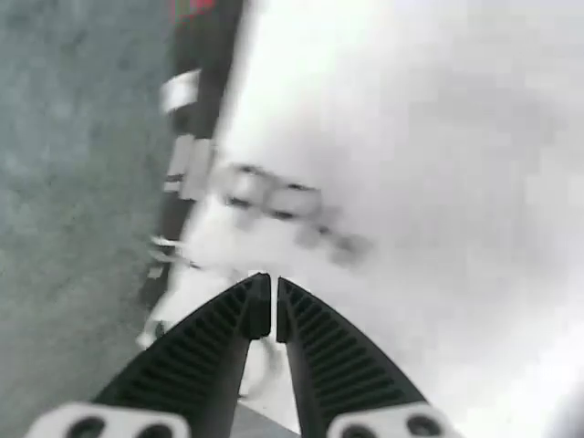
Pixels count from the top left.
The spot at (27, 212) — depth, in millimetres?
197

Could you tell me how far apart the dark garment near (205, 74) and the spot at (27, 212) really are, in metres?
0.130

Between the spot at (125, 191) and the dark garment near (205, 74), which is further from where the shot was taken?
spot at (125, 191)

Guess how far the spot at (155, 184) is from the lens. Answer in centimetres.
19.6

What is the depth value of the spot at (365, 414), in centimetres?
7.5

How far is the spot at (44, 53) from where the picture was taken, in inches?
6.8

